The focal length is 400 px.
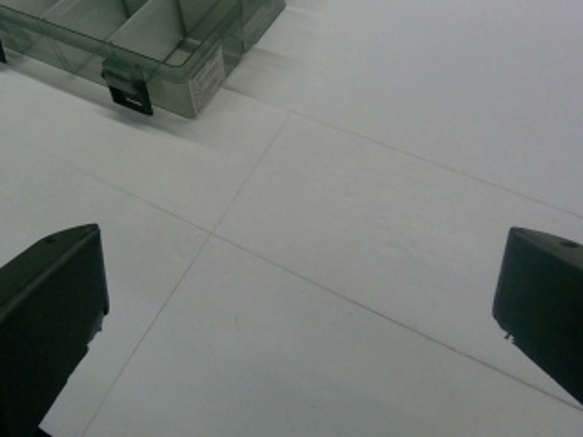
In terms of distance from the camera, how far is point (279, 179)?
215 millimetres

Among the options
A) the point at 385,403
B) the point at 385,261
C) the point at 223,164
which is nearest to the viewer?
the point at 385,403

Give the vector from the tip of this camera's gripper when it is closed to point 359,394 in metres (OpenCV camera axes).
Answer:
(0.028, 0.064, 0.053)

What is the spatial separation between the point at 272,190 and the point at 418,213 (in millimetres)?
76

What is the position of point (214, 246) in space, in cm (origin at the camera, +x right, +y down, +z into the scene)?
(-3.9, 1.4, 19.5)

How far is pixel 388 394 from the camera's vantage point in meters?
0.167

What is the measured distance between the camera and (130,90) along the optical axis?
8.36 inches

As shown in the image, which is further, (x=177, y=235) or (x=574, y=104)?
(x=574, y=104)

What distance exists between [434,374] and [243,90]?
0.188 m

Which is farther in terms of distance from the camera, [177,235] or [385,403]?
[177,235]

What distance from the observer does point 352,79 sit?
25.4cm

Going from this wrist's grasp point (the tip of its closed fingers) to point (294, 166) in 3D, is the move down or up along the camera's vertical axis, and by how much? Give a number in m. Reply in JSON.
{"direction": "up", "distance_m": 0.037}

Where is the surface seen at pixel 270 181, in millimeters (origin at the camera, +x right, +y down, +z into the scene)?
(-12, -20, 214)

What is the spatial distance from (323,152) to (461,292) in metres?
0.101

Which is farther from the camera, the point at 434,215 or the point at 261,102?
the point at 261,102

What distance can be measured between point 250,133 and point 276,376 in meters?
0.133

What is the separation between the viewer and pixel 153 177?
0.213m

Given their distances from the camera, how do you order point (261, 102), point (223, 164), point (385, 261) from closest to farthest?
point (385, 261)
point (223, 164)
point (261, 102)

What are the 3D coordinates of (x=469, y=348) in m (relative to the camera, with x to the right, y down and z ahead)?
(0.077, 0.057, 0.177)

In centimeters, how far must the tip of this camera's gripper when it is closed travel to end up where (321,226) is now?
9.1

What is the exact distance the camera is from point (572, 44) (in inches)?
10.97

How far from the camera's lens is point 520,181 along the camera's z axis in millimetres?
221

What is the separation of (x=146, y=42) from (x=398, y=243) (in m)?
0.186

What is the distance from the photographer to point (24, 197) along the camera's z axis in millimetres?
205

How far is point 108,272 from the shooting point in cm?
18.6

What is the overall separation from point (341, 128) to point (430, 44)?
3.89 inches

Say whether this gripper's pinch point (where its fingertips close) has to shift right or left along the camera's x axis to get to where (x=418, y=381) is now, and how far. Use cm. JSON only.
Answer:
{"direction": "right", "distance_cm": 5.3}
